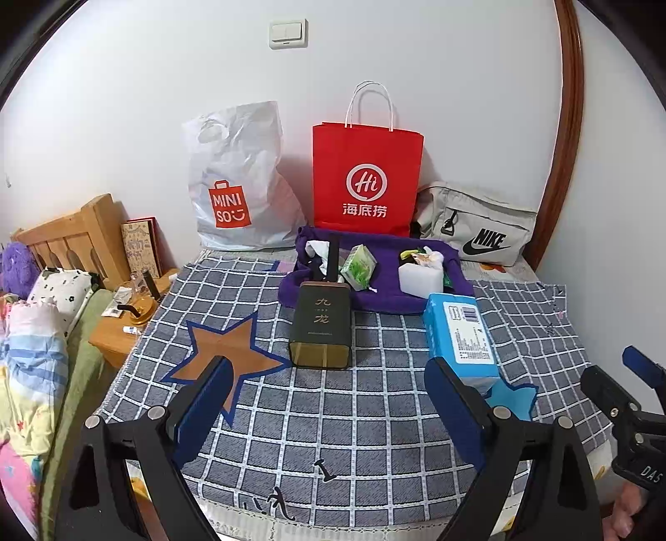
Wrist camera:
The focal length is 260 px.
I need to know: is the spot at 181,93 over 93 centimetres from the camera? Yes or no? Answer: no
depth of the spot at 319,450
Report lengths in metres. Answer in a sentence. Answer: Relative to the camera, the spot at 319,450 sits at a depth of 0.259 metres.
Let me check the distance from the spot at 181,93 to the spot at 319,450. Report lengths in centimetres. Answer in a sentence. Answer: A straight line from the spot at 181,93 to the spot at 319,450 would be 82.2 centimetres long.
